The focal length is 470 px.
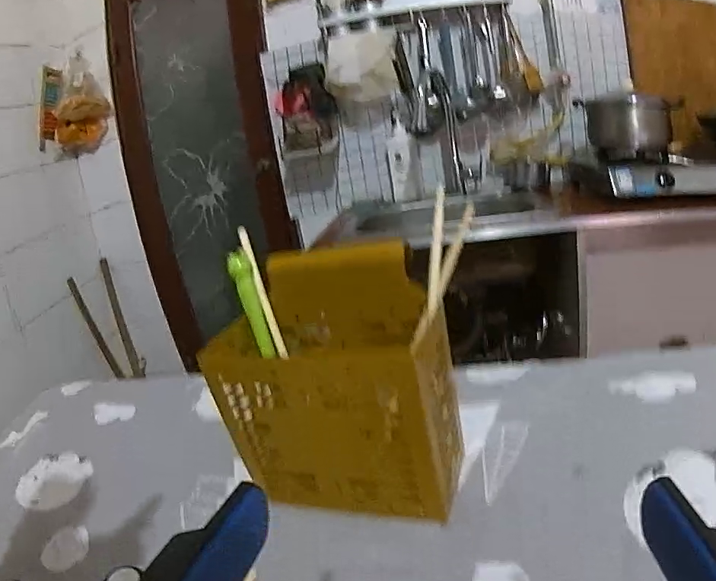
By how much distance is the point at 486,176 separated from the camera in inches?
55.91

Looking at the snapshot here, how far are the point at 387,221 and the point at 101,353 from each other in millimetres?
1265

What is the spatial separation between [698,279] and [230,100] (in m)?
1.566

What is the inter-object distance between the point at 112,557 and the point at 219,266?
151.8cm

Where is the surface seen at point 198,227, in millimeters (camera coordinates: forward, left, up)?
(1705, 609, 248)

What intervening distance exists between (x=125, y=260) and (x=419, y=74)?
1.317 m

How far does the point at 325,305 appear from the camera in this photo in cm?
33.4

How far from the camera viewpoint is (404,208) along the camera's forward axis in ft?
4.417

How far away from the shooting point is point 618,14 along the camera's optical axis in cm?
120.9

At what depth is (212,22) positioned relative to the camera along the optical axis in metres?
1.428

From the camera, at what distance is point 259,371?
28.0 cm

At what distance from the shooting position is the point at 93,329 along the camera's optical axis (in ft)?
5.330

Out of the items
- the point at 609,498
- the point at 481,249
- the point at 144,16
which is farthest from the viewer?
the point at 144,16

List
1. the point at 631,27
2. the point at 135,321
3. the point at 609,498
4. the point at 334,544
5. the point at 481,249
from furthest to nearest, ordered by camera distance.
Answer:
1. the point at 135,321
2. the point at 631,27
3. the point at 481,249
4. the point at 334,544
5. the point at 609,498

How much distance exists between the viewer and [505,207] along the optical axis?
44.95 inches

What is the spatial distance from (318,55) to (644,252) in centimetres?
115.6

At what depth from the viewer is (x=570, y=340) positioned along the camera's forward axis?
1.106 meters

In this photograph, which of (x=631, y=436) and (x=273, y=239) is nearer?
(x=631, y=436)

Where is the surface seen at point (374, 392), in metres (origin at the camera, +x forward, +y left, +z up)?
(0.255, -0.009, -0.056)

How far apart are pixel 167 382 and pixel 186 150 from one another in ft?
4.203

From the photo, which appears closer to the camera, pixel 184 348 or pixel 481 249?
pixel 481 249

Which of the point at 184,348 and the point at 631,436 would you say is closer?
the point at 631,436

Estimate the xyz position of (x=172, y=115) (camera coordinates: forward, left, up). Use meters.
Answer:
(1.566, 0.709, 0.651)
